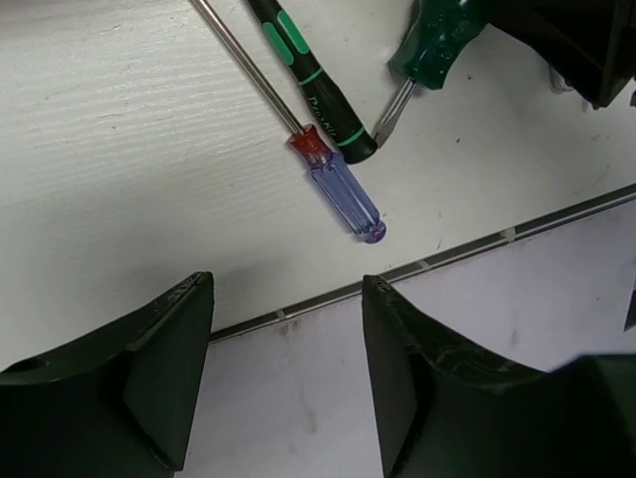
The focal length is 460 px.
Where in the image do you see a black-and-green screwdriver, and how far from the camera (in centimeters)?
(305, 71), 20.7 centimeters

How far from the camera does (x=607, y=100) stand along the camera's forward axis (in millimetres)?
205

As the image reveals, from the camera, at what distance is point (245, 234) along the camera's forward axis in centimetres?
23.5

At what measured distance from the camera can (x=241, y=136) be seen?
0.217m

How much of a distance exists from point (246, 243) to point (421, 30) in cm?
13.3

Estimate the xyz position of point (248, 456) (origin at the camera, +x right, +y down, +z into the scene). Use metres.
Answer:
(-0.043, 0.136, 0.284)

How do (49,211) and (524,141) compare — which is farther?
(524,141)

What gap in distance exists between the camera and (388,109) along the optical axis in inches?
9.44

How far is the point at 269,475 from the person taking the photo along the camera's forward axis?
0.973 ft

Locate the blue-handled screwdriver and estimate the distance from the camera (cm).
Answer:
(346,194), 23.6 cm

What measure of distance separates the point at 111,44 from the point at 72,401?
17.0 cm

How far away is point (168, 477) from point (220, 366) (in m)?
0.154

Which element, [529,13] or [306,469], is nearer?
[529,13]

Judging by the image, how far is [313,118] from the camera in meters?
0.226

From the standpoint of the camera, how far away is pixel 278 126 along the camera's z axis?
222 millimetres

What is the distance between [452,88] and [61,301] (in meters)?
0.229

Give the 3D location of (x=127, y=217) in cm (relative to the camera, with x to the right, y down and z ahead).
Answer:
(-8.9, -1.0, 21.0)

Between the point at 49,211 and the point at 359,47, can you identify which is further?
the point at 359,47

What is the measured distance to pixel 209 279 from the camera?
0.144 m
